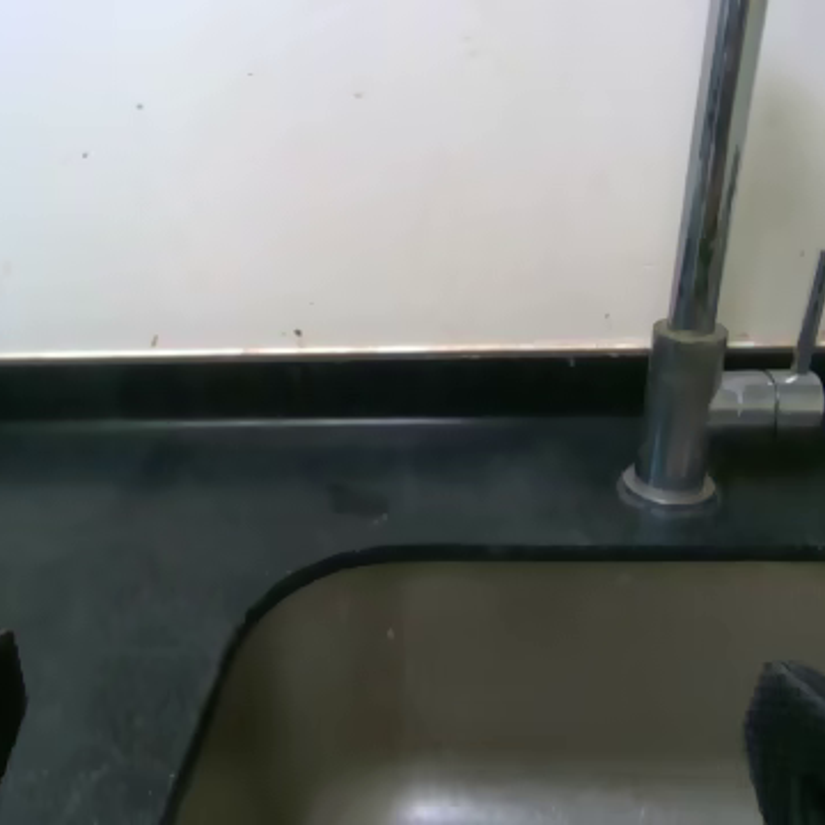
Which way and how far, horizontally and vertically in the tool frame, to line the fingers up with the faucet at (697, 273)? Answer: Right by 153 mm and down by 38 mm.
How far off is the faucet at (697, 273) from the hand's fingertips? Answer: 341 mm.
